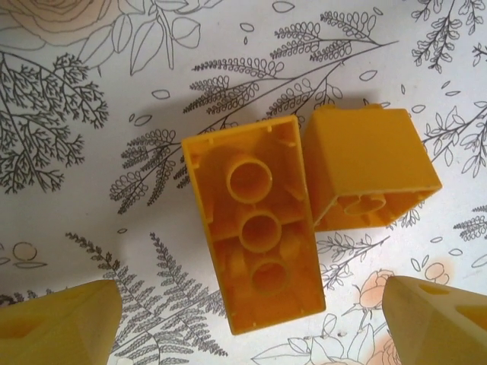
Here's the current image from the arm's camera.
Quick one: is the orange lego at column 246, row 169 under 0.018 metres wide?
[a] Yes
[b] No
b
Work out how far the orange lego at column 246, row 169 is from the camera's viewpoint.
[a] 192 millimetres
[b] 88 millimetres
b
